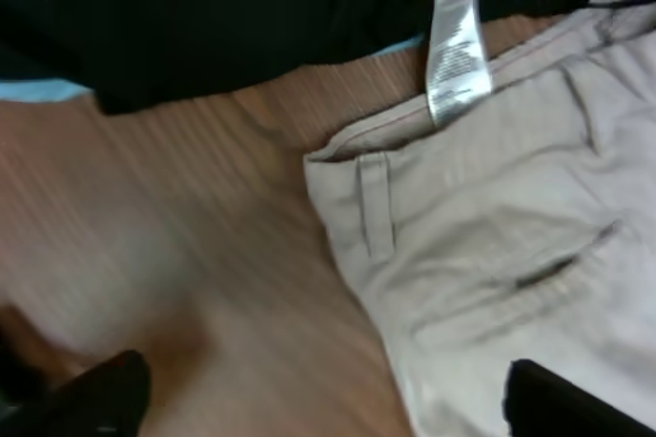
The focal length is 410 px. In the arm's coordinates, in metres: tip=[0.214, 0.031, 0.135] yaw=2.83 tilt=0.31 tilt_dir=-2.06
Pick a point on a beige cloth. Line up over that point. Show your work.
Beige cloth: at (577, 173)
Where the gripper would land: (314, 250)
Error right in the picture ≈ 0.151 m
Error up in the picture ≈ 0.046 m
Picture right, in the arm's axes = (cos(yaw), sin(yaw)) = (cos(2.83), sin(2.83)) = (-0.952, 0.307)
Picture up, in the arm's axes = (-sin(yaw), cos(yaw)) = (-0.307, -0.952)
Move = error right × picture right + error up × picture up = 0.151 × (-0.952, 0.307) + 0.046 × (-0.307, -0.952) = (-0.158, 0.003) m
Goal = tip + move = (0.214, 0.031) + (-0.158, 0.003) = (0.056, 0.034) m
Length of the move = √((-0.158)² + 0.003²) = 0.158 m
Already lined up (within 0.02 m)? 0.158 ≥ 0.02, so no
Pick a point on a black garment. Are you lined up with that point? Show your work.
Black garment: at (154, 51)
Where the gripper would land: (314, 250)
Error right in the picture ≈ -0.073 m
Error up in the picture ≈ 0.098 m
Picture right, in the arm's axes = (cos(yaw), sin(yaw)) = (cos(2.83), sin(2.83)) = (-0.952, 0.307)
Picture up, in the arm's axes = (-sin(yaw), cos(yaw)) = (-0.307, -0.952)
Move = error right × picture right + error up × picture up = -0.073 × (-0.952, 0.307) + 0.098 × (-0.307, -0.952) = (0.039, -0.116) m
Goal = tip + move = (0.214, 0.031) + (0.039, -0.116) = (0.253, -0.085) m
Length of the move = √(0.039² + (-0.116)²) = 0.122 m
Lined up (within 0.02 m)? 0.122 ≥ 0.02, so no
